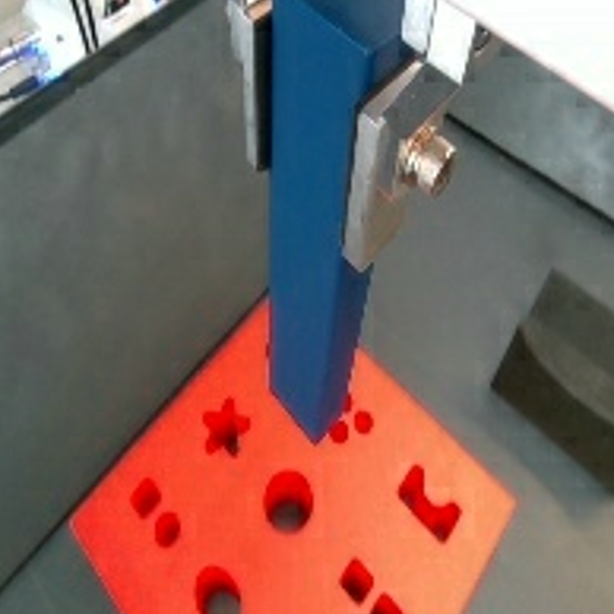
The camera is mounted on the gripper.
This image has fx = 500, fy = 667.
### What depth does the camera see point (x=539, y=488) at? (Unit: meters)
0.42 meters

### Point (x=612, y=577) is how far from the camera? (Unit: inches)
15 inches

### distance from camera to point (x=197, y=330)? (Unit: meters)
0.46 meters

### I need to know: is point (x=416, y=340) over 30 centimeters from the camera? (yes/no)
Yes

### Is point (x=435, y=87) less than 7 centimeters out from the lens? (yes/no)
No

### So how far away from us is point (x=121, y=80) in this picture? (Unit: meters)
0.41 meters

